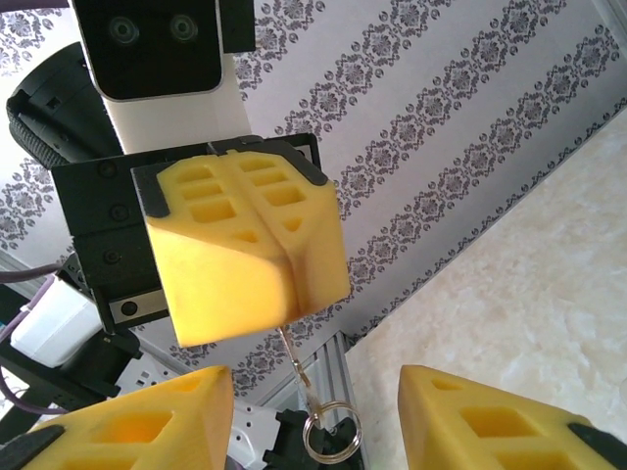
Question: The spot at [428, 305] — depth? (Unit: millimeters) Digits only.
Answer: 649

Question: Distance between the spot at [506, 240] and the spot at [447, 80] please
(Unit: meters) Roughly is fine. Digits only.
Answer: 0.28

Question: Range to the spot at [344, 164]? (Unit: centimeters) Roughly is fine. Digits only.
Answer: 68

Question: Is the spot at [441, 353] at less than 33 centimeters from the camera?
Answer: no

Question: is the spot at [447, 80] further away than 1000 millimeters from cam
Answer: no

